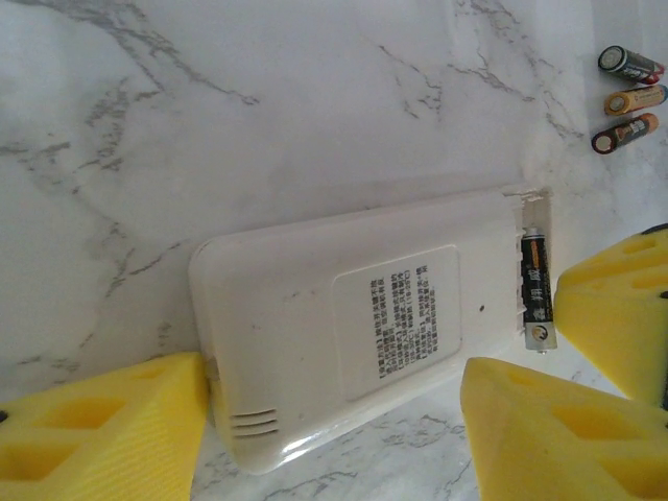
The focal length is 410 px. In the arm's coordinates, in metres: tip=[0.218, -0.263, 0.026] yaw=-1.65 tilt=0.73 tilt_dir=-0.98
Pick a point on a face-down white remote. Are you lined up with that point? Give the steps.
Face-down white remote: pixel (313, 313)
Spot straight below the gripper: (336, 376)
Error right in the picture ≈ -0.007 m
Error up in the picture ≈ 0.015 m
Picture right, in the arm's axes = (cos(yaw), sin(yaw)) = (cos(-1.65), sin(-1.65)) = (-0.079, -0.997)
Picture up, in the arm's axes = (-sin(yaw), cos(yaw)) = (0.997, -0.079)
Move = error right * picture right + error up * picture up = -0.007 * (-0.079, -0.997) + 0.015 * (0.997, -0.079) = (0.016, 0.006) m
Goal = tip + move = (0.218, -0.263) + (0.016, 0.006) = (0.234, -0.257) m
Distance to move = sqrt(0.016^2 + 0.006^2) = 0.017 m
Lined up (within 0.02 m)? 0.017 < 0.02, so yes
